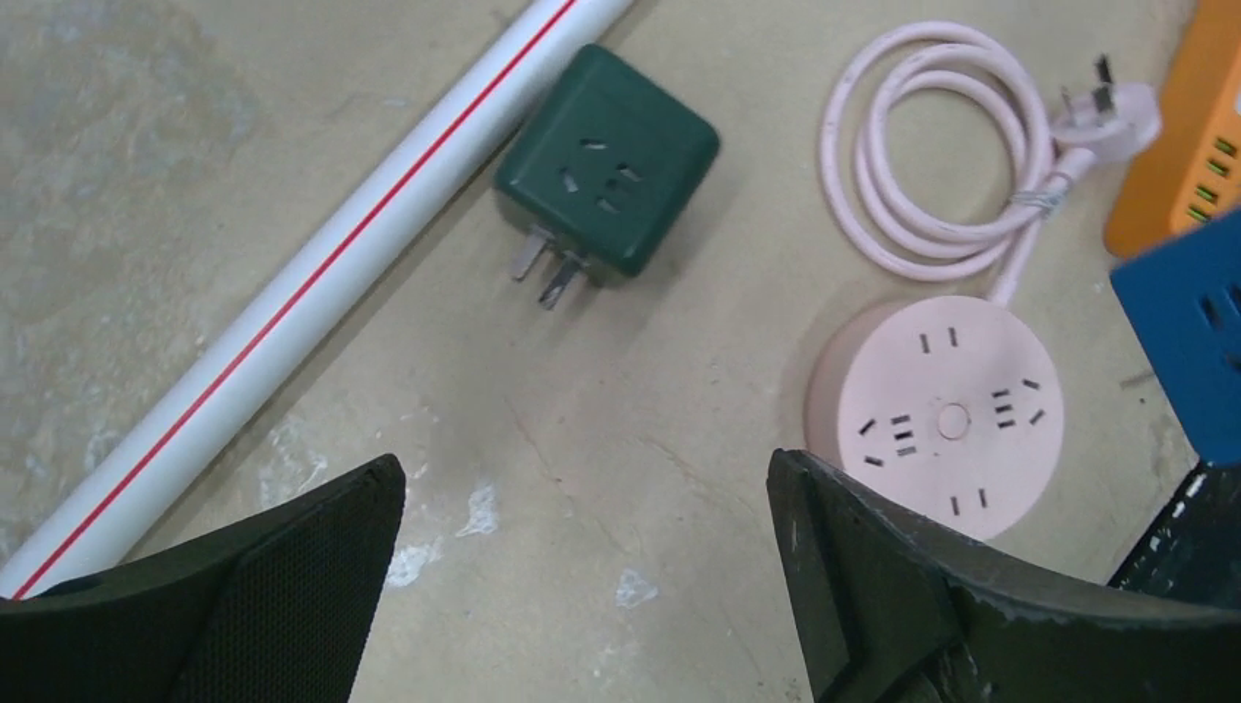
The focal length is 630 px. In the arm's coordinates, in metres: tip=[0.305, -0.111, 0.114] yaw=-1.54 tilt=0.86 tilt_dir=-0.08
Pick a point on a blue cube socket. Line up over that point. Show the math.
Blue cube socket: pixel (1178, 284)
Where the gripper would land: (575, 420)
Error right in the image ≈ 0.152 m
Error up in the image ≈ 0.044 m
Image right, in the arm's axes = (cos(yaw), sin(yaw)) = (cos(-1.54), sin(-1.54)) = (0.031, -1.000)
Image up, in the arm's axes = (-sin(yaw), cos(yaw)) = (1.000, 0.031)
Move = error right × image right + error up × image up = 0.152 × (0.031, -1.000) + 0.044 × (1.000, 0.031) = (0.049, -0.151) m
New position = tip + move = (0.305, -0.111) + (0.049, -0.151) = (0.354, -0.262) m
Length of the move = √(0.049² + (-0.151)²) = 0.159 m
Already lined up (within 0.02 m)? 0.159 ≥ 0.02, so no
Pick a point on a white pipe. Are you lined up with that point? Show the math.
White pipe: pixel (79, 542)
Where the gripper would land: (575, 420)
Error right in the image ≈ -0.161 m
Error up in the image ≈ -0.035 m
Image right, in the arm's axes = (cos(yaw), sin(yaw)) = (cos(-1.54), sin(-1.54)) = (0.031, -1.000)
Image up, in the arm's axes = (-sin(yaw), cos(yaw)) = (1.000, 0.031)
Move = error right × image right + error up × image up = -0.161 × (0.031, -1.000) + (-0.035) × (1.000, 0.031) = (-0.040, 0.160) m
New position = tip + move = (0.305, -0.111) + (-0.040, 0.160) = (0.265, 0.049) m
Length of the move = √((-0.040)² + 0.160²) = 0.165 m
Lined up (within 0.02 m)? 0.165 ≥ 0.02, so no
